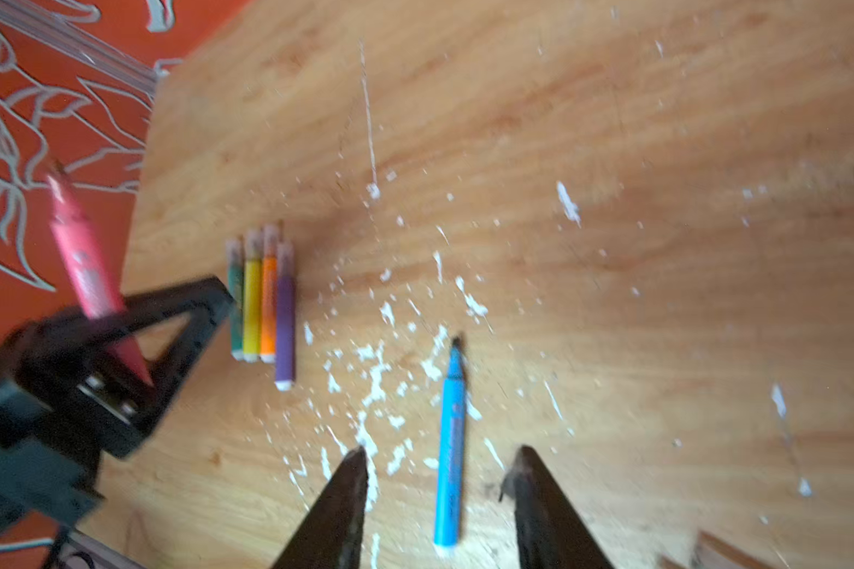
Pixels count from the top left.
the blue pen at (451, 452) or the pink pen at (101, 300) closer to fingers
It's the blue pen.
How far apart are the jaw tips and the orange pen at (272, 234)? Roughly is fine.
I estimate 0.36 m.
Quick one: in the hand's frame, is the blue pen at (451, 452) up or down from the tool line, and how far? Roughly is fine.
The TCP, moving up or down in the gripper's own frame to center on the blue pen at (451, 452), needs to go 0.12 m down.
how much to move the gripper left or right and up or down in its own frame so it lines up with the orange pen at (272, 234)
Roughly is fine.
Move 0.18 m to the left and 0.07 m down.
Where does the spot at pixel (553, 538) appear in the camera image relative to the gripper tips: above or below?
In the camera image, the spot at pixel (553, 538) is below the gripper tips.
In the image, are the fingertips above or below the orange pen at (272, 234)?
The fingertips appear below the orange pen at (272, 234) in the image.
